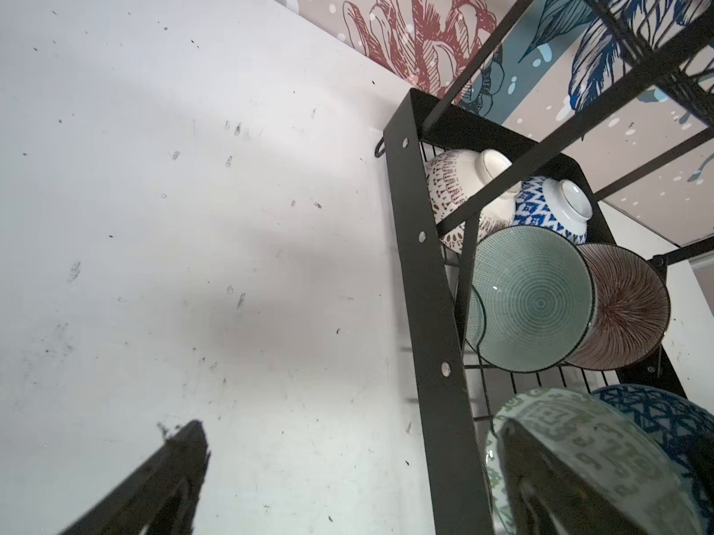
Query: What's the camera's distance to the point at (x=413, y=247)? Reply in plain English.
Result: Judging by eye, the point at (x=413, y=247) is 251 mm from the camera.
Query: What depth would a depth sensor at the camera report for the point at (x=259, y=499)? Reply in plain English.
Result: From the viewpoint of this photo, the point at (x=259, y=499) is 182 mm away.
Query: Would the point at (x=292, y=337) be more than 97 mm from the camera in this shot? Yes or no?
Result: yes
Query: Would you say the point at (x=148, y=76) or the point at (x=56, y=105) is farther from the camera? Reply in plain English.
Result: Comparing the point at (x=56, y=105) and the point at (x=148, y=76), the more distant object is the point at (x=148, y=76).
